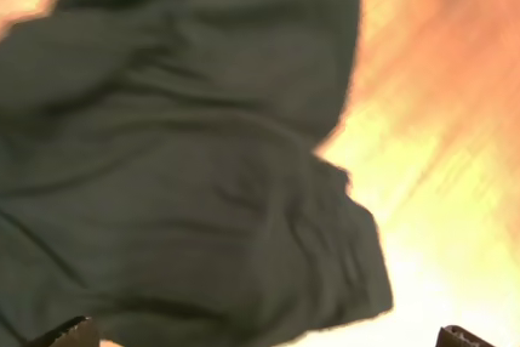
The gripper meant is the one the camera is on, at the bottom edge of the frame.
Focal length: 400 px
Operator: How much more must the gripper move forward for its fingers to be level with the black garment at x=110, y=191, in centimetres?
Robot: Something like 21.8 cm.
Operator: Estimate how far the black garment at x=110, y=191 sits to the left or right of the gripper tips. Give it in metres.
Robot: Around 0.127 m to the left.
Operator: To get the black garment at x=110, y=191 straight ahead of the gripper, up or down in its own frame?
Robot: It's down.
